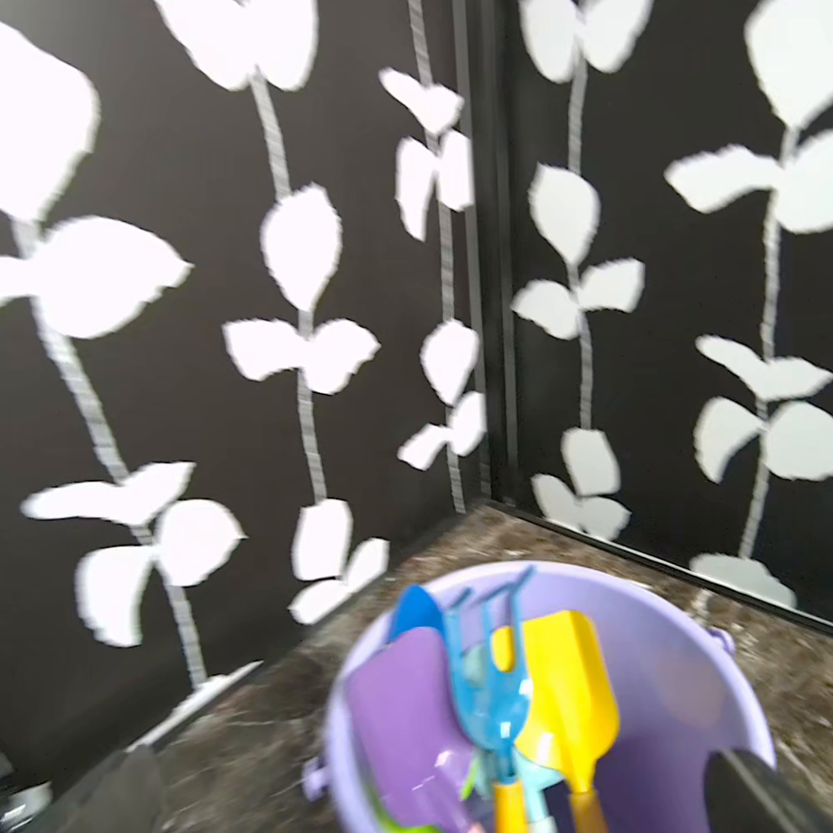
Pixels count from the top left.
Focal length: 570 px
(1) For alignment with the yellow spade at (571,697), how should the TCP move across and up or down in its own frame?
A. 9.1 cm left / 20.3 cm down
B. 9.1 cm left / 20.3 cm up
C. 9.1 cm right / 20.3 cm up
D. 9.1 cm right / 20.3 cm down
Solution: D
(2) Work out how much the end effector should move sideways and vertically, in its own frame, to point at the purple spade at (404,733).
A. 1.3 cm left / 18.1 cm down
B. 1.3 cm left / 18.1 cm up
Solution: A
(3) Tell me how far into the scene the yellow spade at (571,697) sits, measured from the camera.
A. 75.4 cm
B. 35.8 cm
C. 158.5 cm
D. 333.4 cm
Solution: B
